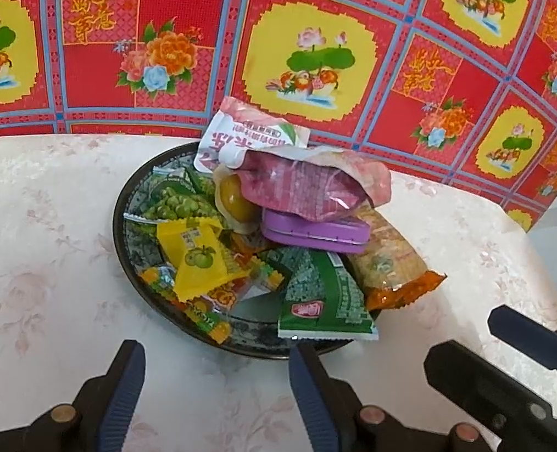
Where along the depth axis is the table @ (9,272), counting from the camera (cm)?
14.7 cm

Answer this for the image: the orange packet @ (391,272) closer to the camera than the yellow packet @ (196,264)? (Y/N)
N

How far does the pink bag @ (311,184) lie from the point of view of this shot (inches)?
6.1 in

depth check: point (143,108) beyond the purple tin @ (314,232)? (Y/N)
Y

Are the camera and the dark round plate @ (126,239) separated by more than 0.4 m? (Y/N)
N

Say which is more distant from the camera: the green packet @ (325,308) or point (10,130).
Point (10,130)

